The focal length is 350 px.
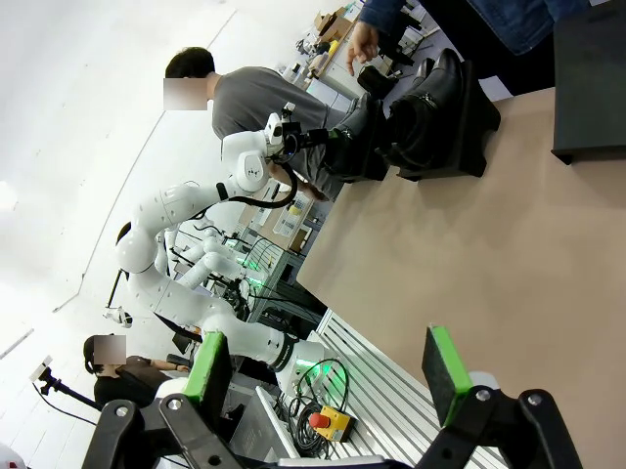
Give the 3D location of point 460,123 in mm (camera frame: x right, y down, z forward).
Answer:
(277, -223, 606)

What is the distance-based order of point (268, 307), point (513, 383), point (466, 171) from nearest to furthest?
point (513, 383) < point (466, 171) < point (268, 307)

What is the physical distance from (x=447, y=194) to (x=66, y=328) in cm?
335.5

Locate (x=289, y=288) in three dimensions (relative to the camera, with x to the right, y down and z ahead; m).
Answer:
(-0.157, 0.302, 2.244)

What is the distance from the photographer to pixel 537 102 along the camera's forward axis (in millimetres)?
545

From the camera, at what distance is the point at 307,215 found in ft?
7.052

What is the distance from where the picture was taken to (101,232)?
116.93 inches

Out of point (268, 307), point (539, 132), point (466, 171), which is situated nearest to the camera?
point (539, 132)

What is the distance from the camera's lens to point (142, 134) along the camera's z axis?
2.944 m

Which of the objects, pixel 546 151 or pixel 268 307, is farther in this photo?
pixel 268 307

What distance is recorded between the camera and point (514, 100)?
2.022 feet

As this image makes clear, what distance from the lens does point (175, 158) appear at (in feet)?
10.103

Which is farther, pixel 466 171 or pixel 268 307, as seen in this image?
pixel 268 307

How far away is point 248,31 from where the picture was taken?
3047 mm

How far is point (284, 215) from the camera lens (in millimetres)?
2424

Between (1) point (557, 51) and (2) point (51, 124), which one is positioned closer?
(1) point (557, 51)

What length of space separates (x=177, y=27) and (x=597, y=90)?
3.533 meters

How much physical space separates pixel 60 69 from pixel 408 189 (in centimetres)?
351.8

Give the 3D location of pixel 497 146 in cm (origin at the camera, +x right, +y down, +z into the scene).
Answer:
(35.9, -18.7, 61.2)

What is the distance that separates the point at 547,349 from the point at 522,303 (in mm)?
82

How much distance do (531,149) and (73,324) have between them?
11.810 feet

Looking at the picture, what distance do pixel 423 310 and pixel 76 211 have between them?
337.9 centimetres

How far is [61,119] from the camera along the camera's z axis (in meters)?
2.638
